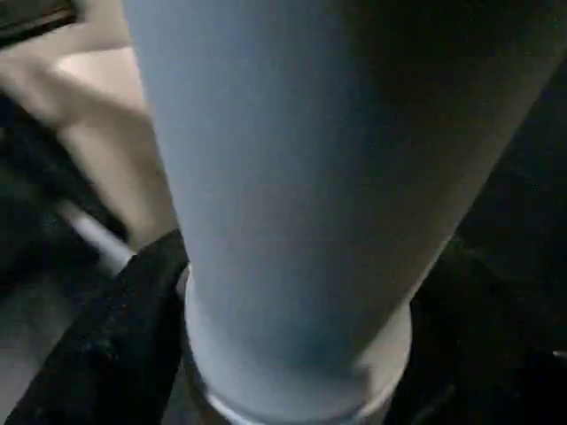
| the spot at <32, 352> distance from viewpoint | 15.0 cm. |
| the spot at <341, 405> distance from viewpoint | 7.1 cm. |
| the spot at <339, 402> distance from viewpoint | 7.1 cm. |
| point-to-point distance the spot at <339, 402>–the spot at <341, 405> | 0.1 cm. |
